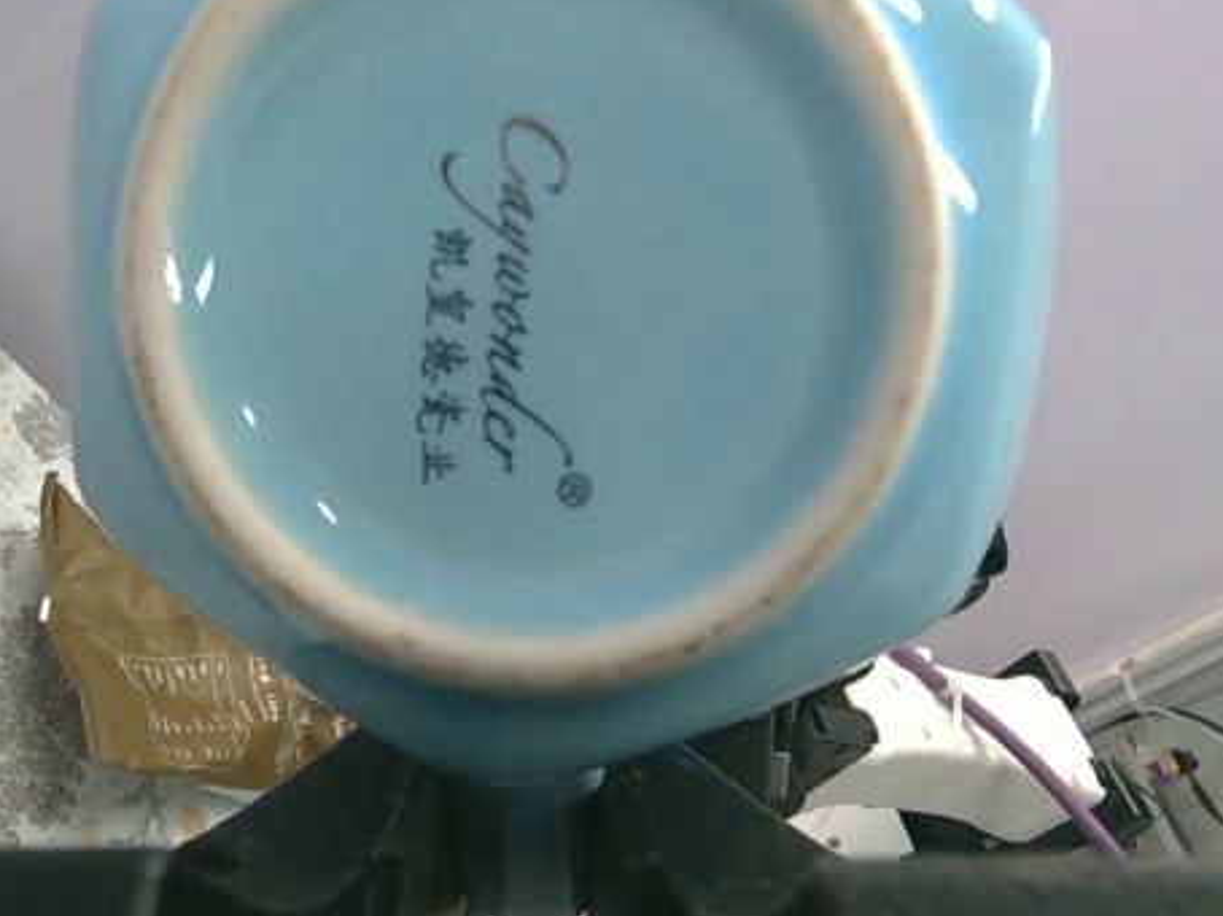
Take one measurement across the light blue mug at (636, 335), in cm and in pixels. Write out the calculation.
Actual size ≈ 7.8 cm
Edges: (79, 335), (1041, 335)
Apparent size = 1041 - 79 = 962 px
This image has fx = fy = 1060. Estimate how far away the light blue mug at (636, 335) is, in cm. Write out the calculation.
Distance = focal length · actual size / apparent size = 1060 · 7.8 / 962 = 8.6 cm
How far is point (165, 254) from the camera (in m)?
0.082
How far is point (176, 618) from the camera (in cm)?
59.4
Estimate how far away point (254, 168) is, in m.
0.083
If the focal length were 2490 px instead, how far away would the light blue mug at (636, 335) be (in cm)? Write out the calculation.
Distance = focal length · actual size / apparent size = 2490 · 7.8 / 962 = 20.2 cm
